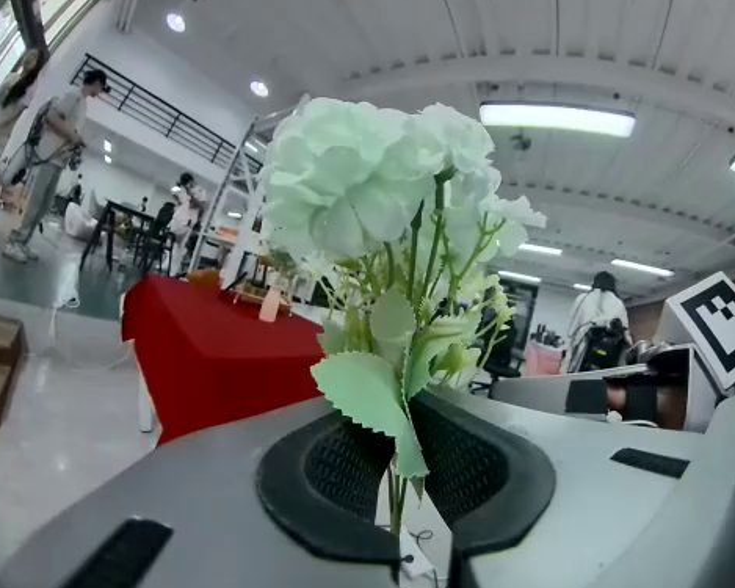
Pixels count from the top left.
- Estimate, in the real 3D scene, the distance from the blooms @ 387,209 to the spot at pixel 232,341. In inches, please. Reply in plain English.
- Just about 22.7 inches.
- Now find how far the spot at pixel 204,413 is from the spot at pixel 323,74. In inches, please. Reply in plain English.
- Just about 104.3 inches.
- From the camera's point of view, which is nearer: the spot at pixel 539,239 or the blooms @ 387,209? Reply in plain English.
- That's the blooms @ 387,209.
